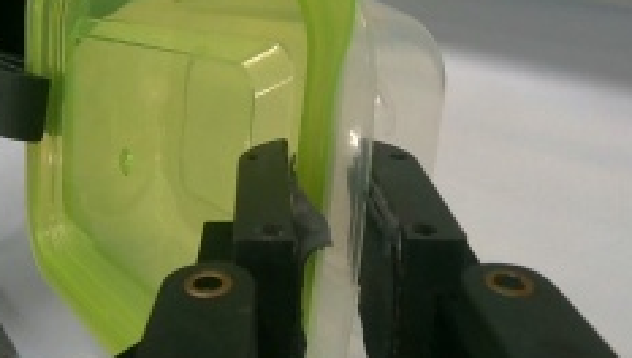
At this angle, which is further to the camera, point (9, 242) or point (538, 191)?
point (9, 242)

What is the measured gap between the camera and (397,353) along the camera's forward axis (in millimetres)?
76

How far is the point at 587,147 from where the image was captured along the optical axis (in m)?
0.246

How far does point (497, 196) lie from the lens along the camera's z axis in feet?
0.822

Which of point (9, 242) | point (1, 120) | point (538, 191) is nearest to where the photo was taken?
point (1, 120)

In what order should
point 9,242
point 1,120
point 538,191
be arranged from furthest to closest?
point 9,242 → point 538,191 → point 1,120

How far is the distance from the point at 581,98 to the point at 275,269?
0.224 meters

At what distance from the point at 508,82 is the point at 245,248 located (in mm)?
235

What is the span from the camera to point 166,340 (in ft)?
0.197

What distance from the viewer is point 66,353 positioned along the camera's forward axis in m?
0.306

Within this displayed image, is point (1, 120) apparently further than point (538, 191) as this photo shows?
No

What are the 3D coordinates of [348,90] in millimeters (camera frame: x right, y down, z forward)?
(5, -14, 92)

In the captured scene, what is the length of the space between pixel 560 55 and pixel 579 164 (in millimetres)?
62

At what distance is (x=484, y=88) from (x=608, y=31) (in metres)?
0.059

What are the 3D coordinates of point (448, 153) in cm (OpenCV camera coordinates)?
(6.0, -1.2, 27.4)

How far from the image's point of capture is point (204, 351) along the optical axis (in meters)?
0.059

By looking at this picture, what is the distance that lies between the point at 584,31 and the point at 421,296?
24.7 centimetres

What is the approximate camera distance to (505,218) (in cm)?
24.4

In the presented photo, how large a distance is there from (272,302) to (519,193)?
7.60 inches

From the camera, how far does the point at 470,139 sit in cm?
27.3

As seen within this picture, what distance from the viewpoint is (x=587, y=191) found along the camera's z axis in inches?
9.27

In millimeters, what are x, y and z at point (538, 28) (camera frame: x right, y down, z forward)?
(108, -73, 292)
